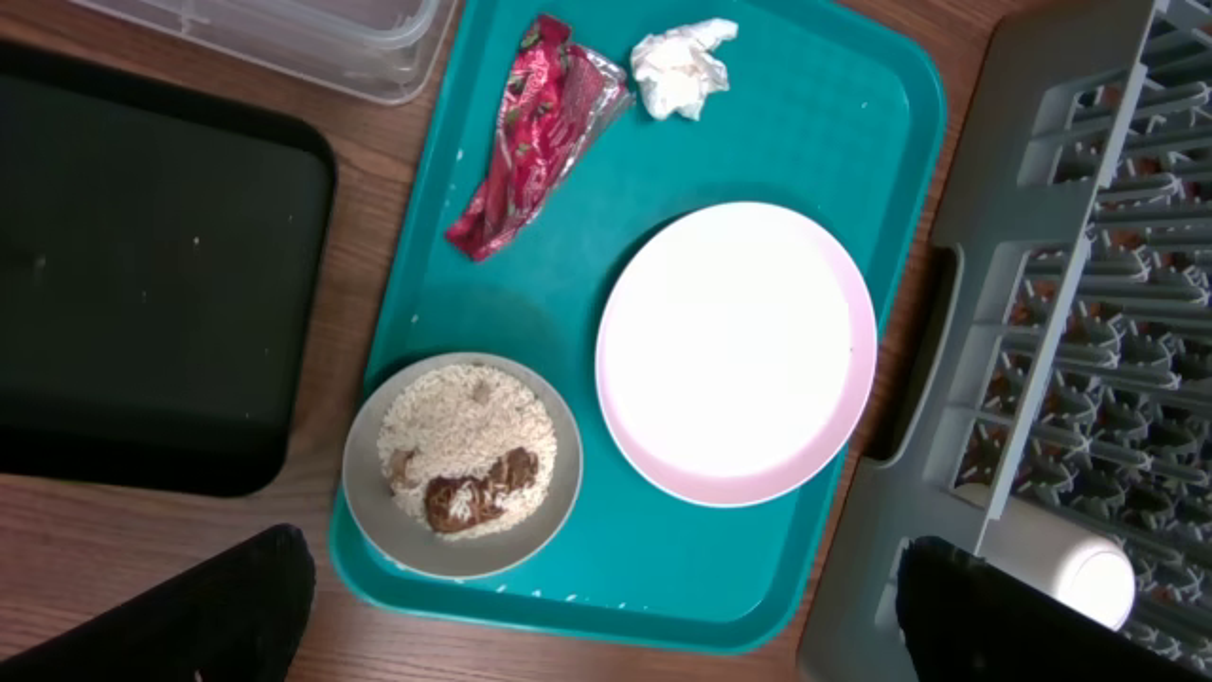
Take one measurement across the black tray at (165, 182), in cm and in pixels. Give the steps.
Real size: about 20.1 cm
Edge pixels: (126, 484), (171, 85)
Apparent size = sqrt((171 - 126)^2 + (484 - 85)^2) = 402 px
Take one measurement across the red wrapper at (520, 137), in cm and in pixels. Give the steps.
Real size: about 12.2 cm
Edge pixels: (447, 229), (591, 51)
Apparent size = sqrt((591 - 447)^2 + (229 - 51)^2) = 229 px
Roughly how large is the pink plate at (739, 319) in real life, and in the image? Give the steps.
Real size: about 18.8 cm
Edge pixels: (736, 203), (736, 504)
Apparent size = 504 - 203 = 301 px
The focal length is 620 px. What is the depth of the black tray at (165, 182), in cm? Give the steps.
Distance = focal length * real size / apparent size = 620 * 20.1 / 402 = 31.0 cm
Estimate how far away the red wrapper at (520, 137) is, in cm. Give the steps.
Distance = focal length * real size / apparent size = 620 * 12.2 / 229 = 33.0 cm
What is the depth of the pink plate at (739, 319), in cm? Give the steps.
Distance = focal length * real size / apparent size = 620 * 18.8 / 301 = 38.7 cm
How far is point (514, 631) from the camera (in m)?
0.381
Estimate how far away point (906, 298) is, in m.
0.422
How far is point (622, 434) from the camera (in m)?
0.369
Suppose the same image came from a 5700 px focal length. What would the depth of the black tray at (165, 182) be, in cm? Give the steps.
Distance = focal length * real size / apparent size = 5700 * 20.1 / 402 = 285.0 cm
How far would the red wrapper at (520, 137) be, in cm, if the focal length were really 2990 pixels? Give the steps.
Distance = focal length * real size / apparent size = 2990 * 12.2 / 229 = 159.3 cm
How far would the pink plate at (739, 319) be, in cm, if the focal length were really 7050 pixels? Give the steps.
Distance = focal length * real size / apparent size = 7050 * 18.8 / 301 = 440.3 cm
